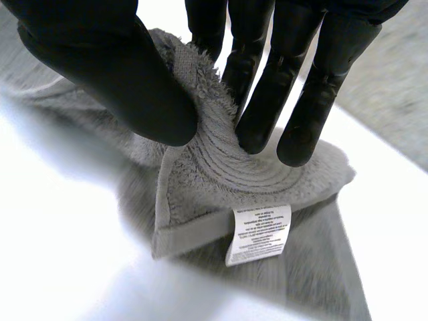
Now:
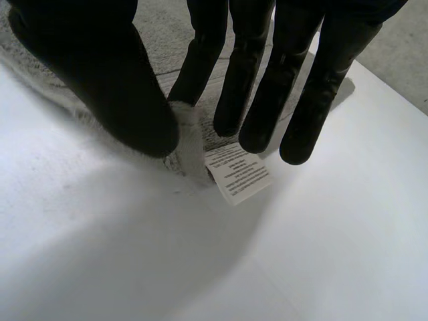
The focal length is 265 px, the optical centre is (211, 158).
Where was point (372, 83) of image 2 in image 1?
[417, 177]
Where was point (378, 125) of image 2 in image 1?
out of view
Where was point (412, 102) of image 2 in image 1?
out of view
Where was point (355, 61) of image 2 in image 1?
[393, 150]
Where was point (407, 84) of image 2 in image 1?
out of view
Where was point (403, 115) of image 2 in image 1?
out of view
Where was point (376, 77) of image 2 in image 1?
[419, 169]
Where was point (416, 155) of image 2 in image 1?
out of view
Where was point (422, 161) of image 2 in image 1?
out of view
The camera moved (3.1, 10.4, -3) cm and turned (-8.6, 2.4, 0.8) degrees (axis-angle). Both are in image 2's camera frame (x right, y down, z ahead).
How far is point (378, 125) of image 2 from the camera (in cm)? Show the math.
In image 1: out of view, so can't triangulate
Depth: about 43.4 cm
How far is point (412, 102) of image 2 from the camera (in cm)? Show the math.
In image 1: out of view, so can't triangulate
Depth: about 51.2 cm
